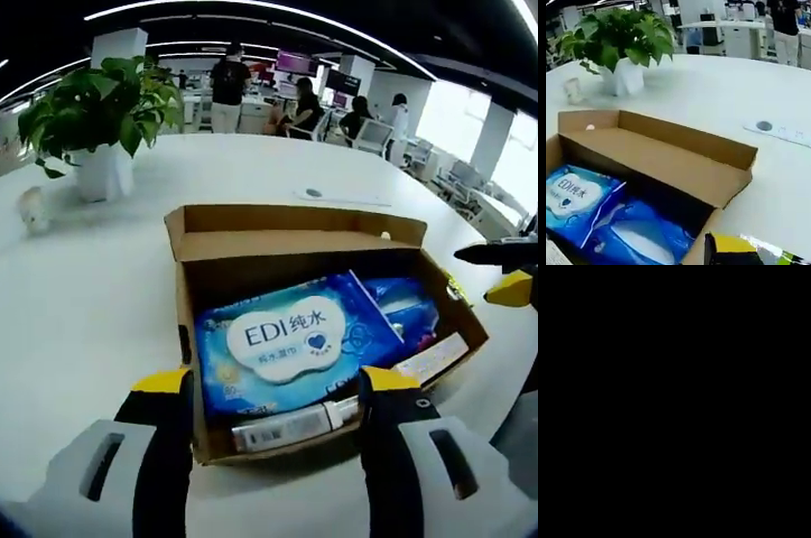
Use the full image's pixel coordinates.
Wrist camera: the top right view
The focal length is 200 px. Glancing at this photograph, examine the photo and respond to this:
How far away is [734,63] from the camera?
34.71 inches

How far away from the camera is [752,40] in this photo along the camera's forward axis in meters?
2.784

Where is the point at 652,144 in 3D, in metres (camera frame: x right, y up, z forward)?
(-0.044, -0.022, 0.347)

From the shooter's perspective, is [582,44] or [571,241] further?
[582,44]

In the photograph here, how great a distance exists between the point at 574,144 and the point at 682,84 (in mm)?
479

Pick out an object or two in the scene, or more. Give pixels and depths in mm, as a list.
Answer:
- brown cardboard shoe box (686, 160): 298 mm
- potted plant (624, 48): 544 mm

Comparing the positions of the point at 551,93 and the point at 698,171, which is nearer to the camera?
the point at 698,171

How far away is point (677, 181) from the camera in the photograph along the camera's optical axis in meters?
0.214

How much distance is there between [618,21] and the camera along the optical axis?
0.504 meters

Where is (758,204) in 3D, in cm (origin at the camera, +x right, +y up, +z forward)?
(12.2, -10.0, 27.0)

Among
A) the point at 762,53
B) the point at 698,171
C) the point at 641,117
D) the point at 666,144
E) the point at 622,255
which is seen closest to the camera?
the point at 622,255

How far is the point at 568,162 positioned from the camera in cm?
31.5

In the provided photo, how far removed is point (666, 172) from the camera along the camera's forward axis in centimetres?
23.3

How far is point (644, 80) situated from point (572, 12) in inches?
239.46

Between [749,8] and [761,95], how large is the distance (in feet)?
17.211

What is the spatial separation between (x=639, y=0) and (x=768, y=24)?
4.374 meters

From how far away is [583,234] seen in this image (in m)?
0.180

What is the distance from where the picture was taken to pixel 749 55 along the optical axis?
2833mm
